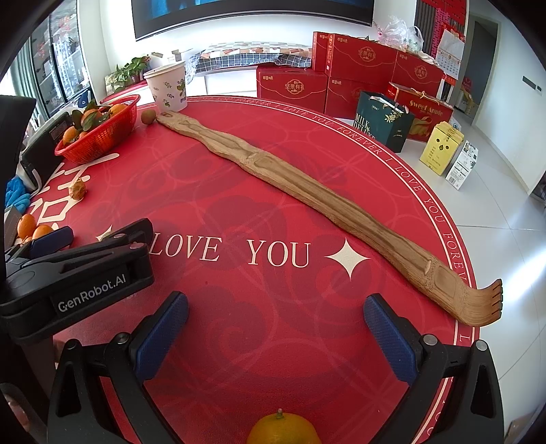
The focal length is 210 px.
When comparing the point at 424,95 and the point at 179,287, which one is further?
the point at 424,95

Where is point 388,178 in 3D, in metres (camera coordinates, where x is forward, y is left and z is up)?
(0.179, -0.111, 0.054)

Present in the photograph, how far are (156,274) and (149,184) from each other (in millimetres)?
98

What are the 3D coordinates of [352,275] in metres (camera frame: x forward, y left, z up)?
(0.123, -0.048, -0.026)

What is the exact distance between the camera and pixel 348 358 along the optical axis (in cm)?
9.4

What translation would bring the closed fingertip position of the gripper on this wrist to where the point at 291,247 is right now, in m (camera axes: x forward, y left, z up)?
(0.005, -0.009, 0.028)

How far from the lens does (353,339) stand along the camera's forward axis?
0.329 ft

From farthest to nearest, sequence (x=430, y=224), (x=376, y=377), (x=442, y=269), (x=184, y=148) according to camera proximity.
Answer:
(x=184, y=148) → (x=430, y=224) → (x=442, y=269) → (x=376, y=377)

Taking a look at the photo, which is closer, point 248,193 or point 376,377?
point 376,377

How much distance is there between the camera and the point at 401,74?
823 millimetres

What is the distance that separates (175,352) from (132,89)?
1878 millimetres

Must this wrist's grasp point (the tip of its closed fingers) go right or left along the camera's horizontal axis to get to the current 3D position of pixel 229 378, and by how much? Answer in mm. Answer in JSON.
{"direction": "left", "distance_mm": 25}

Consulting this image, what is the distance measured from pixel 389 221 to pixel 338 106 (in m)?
1.23

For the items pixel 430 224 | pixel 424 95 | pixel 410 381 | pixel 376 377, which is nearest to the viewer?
pixel 410 381

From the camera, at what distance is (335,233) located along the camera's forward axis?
141 mm

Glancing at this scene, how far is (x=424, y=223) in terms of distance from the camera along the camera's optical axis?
147 millimetres

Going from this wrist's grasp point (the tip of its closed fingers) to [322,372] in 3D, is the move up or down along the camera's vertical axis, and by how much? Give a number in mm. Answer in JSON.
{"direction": "down", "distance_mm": 36}

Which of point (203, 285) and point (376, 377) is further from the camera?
point (203, 285)

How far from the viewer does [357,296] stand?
115mm

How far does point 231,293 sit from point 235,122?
0.21 m

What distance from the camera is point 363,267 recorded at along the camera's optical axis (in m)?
0.13

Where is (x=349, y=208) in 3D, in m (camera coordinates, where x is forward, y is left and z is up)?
(0.144, -0.053, 0.018)

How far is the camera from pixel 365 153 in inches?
7.94

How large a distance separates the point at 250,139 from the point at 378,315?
203 millimetres

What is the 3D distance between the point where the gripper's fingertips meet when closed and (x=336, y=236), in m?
0.06

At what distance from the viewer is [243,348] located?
9.9 centimetres

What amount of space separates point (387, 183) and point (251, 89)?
4.808 ft
